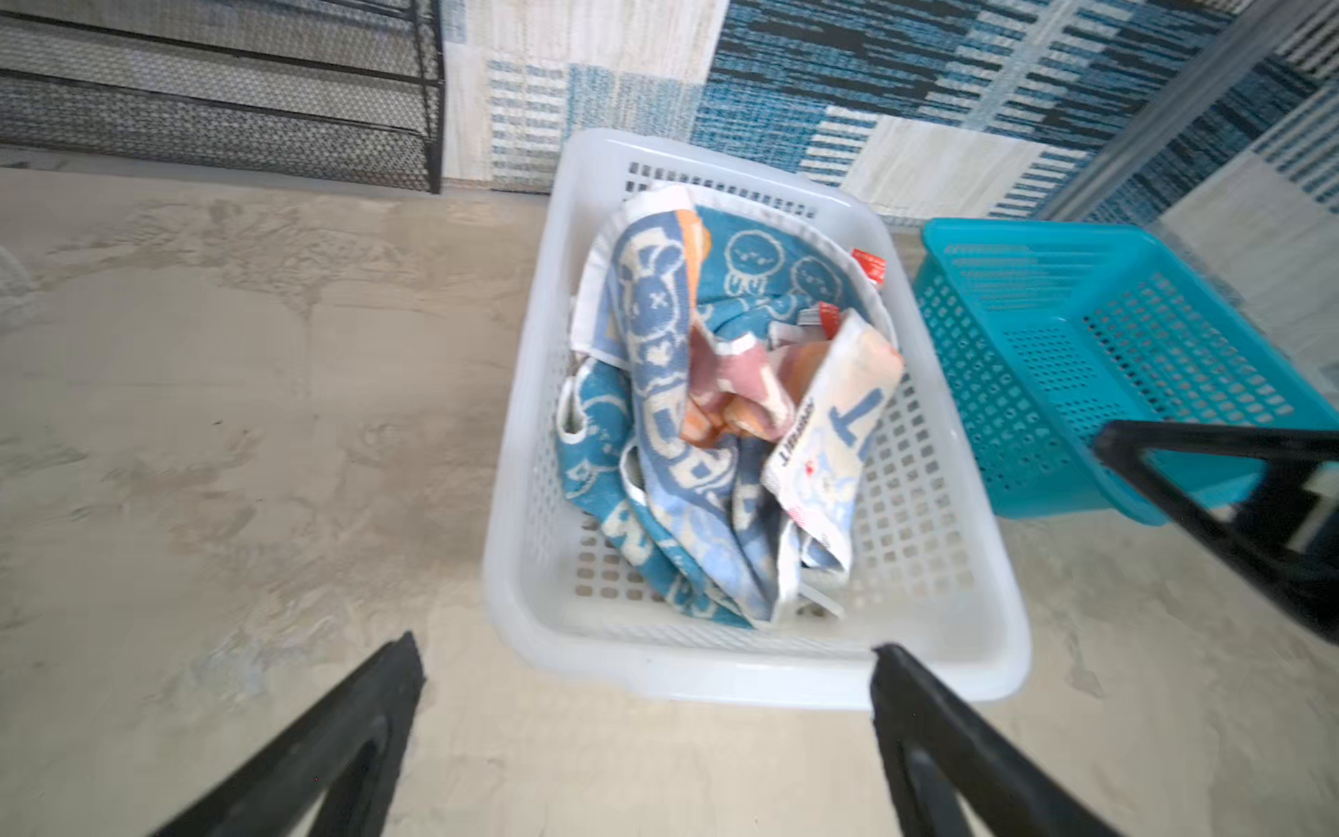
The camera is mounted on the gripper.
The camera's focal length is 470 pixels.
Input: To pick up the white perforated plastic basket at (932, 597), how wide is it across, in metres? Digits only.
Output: 0.268
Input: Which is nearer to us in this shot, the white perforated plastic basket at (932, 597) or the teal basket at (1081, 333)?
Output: white perforated plastic basket
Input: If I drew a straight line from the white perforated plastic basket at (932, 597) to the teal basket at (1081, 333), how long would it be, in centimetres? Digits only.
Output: 49.1
